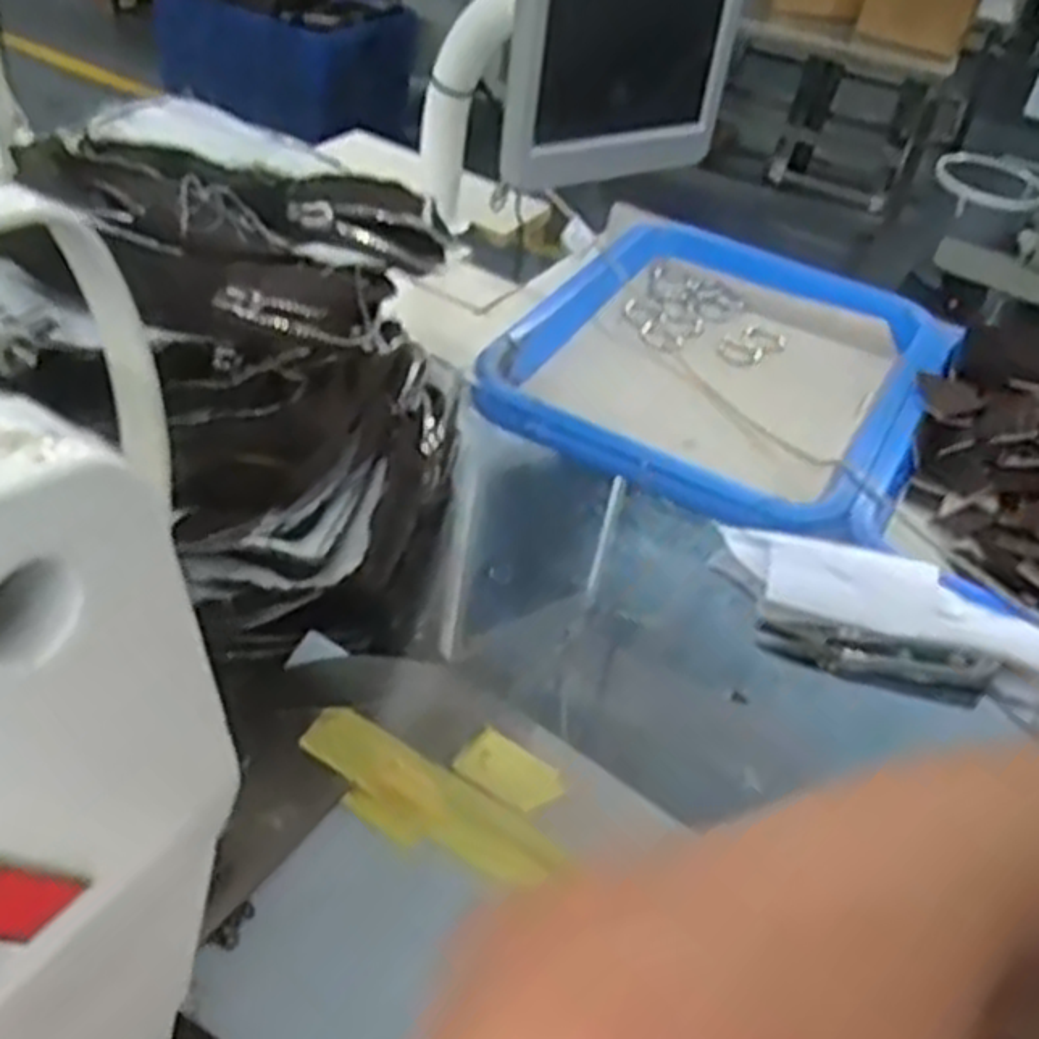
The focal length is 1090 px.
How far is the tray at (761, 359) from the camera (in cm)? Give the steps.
Endpoints: (492, 343), (908, 479)
Actual size ≈ 27.7 cm
Apparent size = √((908 - 492)² + (479 - 343)²) = 438 px
Depth = focal length · actual size / apparent size = 1090 · 27.7 / 438 = 68.9 cm
